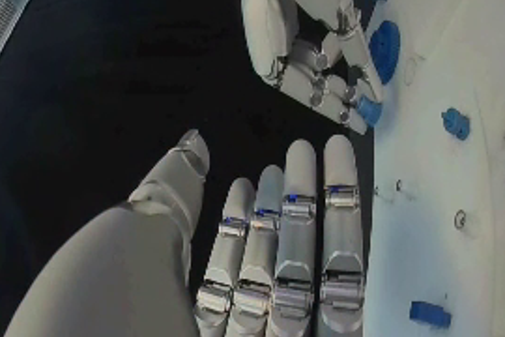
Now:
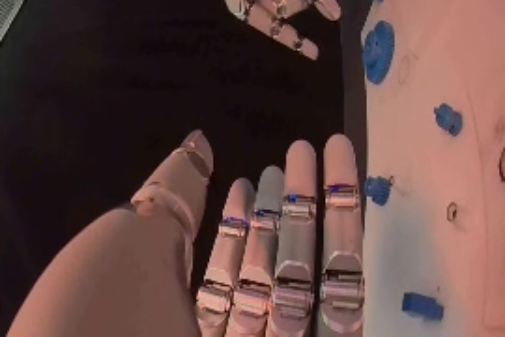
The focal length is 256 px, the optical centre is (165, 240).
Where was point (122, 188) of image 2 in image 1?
[124, 189]
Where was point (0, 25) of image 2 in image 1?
[3, 29]
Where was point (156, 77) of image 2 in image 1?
[158, 80]
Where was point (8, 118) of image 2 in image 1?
[11, 123]
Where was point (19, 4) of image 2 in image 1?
[21, 9]
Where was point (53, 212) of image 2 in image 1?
[57, 216]
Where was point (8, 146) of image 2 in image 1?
[11, 151]
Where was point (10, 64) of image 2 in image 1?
[12, 69]
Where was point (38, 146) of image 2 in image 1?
[41, 151]
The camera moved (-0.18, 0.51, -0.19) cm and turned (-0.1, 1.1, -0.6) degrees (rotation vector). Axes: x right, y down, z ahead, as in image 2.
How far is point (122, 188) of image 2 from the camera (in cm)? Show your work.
Match in image 1: (124, 189)
Lens distortion: too large to triangulate
Depth by eye: about 61.9 cm
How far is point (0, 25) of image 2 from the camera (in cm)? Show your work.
Match in image 1: (3, 29)
Lens distortion: too large to triangulate
Depth by eye: about 104.4 cm
